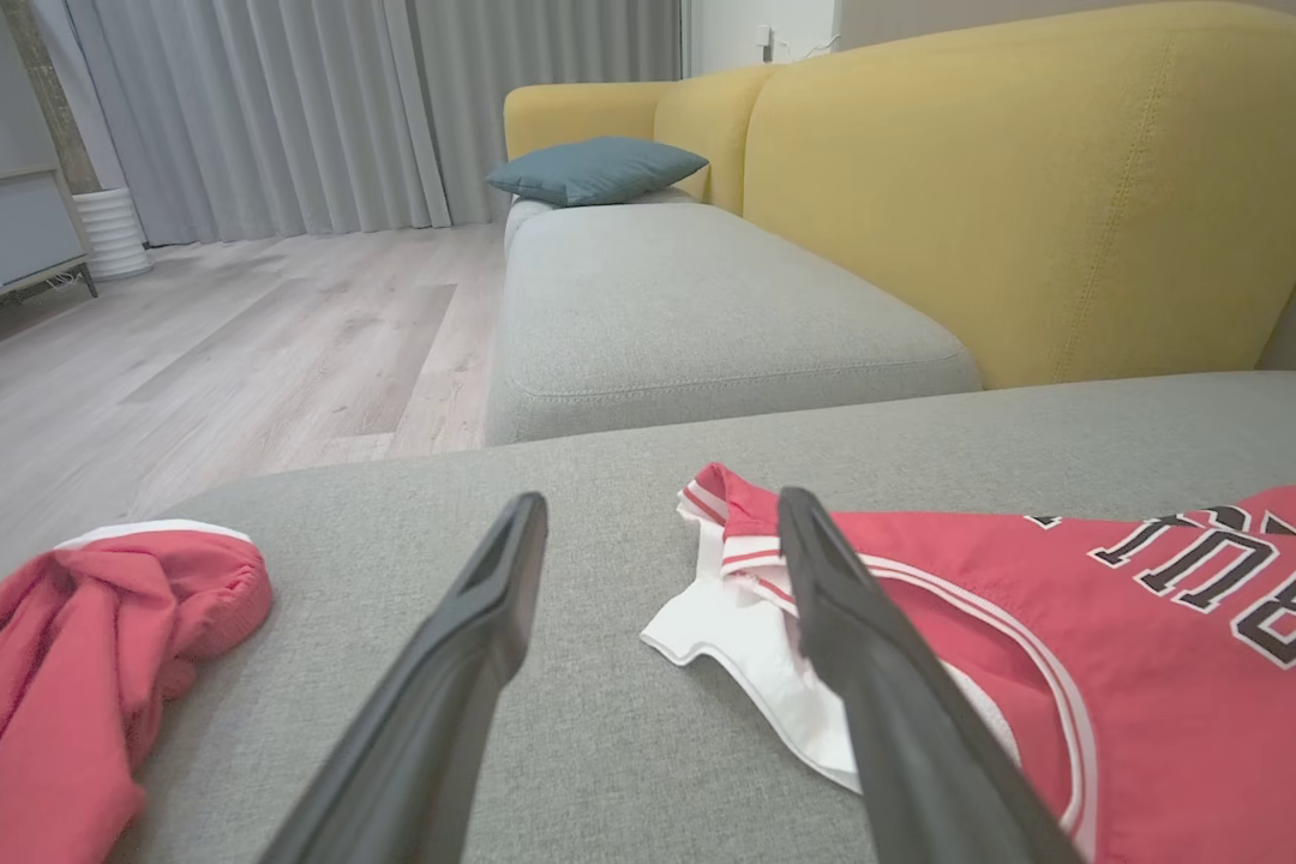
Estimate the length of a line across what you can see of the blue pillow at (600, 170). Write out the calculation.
Actual span ≈ 66.0 cm
Opposite edges: (486, 180), (707, 162)
Span in the image = sqrt((707 - 486)^2 + (180 - 162)^2) = 222 px
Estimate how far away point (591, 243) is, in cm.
106.0
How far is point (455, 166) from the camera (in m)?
3.311
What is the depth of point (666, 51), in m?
3.224
